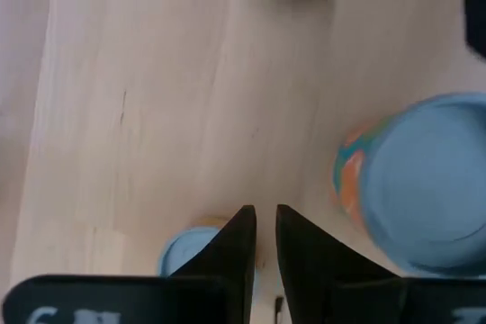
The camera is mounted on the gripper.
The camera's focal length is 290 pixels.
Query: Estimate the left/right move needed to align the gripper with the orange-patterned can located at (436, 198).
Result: 6.2 cm right
